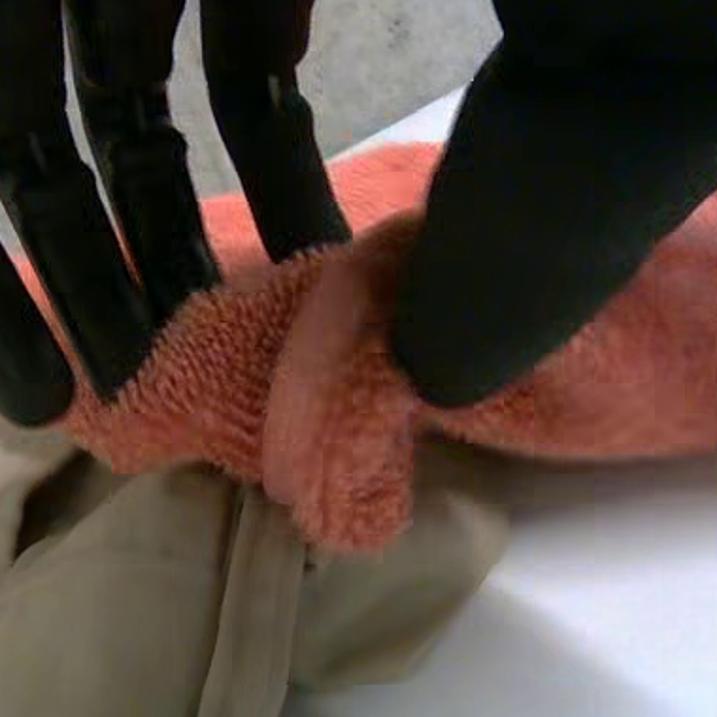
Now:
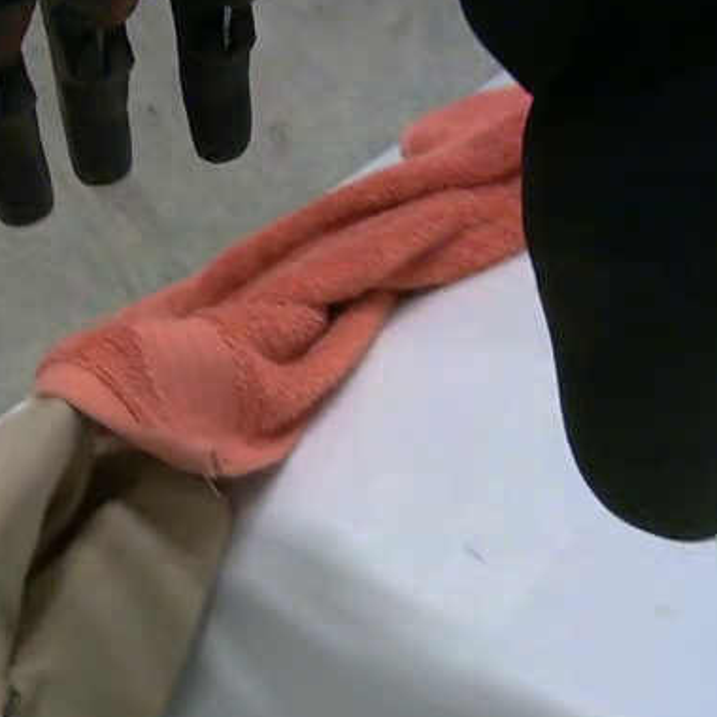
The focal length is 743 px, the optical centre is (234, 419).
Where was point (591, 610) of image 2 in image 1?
out of view
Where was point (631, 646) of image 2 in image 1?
out of view
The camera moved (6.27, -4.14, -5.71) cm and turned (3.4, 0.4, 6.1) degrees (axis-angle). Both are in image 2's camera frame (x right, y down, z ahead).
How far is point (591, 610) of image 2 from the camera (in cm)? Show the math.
In image 1: out of view, so can't triangulate
Depth by eye: about 16.1 cm
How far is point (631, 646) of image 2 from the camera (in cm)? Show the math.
In image 1: out of view, so can't triangulate
Depth by eye: about 14.9 cm
